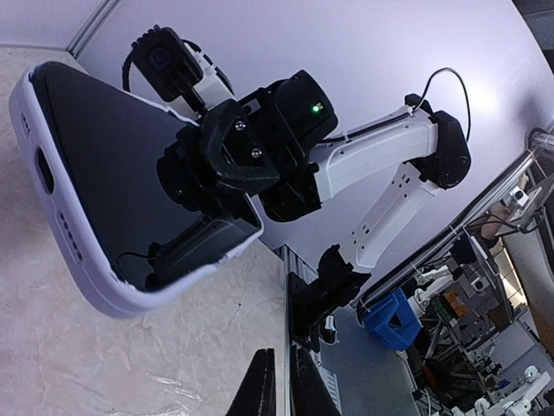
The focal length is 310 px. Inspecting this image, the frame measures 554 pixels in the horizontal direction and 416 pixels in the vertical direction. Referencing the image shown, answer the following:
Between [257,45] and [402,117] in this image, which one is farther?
[257,45]

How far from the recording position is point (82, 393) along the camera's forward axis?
0.174 metres

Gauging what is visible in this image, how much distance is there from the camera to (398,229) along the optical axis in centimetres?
46.8

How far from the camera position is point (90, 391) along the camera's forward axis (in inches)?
7.09

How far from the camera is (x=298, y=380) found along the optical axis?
0.235ft

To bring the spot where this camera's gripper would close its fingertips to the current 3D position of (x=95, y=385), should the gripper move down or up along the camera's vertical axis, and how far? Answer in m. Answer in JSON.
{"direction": "down", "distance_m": 0.092}

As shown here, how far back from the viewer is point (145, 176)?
88 mm

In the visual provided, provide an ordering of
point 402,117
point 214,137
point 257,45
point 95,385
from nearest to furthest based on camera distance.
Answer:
point 214,137, point 95,385, point 402,117, point 257,45

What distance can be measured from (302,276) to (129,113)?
0.653 meters

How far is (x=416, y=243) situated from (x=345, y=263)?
0.362 meters

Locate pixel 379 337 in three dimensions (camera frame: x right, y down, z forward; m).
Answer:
(0.284, 0.359, 0.773)

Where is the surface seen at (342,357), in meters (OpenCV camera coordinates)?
(0.128, 0.296, 0.552)

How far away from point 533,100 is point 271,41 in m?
0.714

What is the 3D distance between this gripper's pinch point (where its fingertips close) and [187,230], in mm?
53

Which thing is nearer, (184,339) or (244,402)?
(244,402)

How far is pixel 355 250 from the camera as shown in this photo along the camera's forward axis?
0.490m

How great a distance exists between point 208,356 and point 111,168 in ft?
0.995

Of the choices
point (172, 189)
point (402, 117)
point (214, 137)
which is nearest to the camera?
point (172, 189)

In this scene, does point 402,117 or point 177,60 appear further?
point 402,117

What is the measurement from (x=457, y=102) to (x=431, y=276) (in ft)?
2.901

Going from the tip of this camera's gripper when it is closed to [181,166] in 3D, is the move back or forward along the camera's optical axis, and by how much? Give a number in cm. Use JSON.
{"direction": "forward", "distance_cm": 3.0}

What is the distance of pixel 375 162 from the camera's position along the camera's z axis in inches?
14.18

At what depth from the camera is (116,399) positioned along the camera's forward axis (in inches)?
7.63

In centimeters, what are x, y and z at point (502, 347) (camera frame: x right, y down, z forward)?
(257.2, 158.2, 259.1)

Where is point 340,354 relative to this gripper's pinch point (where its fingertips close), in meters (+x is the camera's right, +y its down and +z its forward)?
(0.123, 0.238, 0.457)

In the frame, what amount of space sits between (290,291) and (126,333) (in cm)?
38.1

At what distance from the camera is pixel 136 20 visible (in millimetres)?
563
